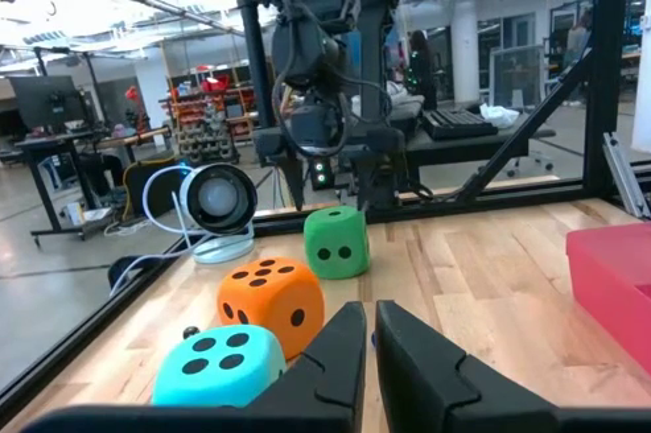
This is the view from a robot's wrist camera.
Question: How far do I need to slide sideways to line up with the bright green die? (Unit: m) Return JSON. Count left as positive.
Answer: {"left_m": 0.007}

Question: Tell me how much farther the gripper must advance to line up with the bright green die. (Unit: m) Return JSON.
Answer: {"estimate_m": 0.416}

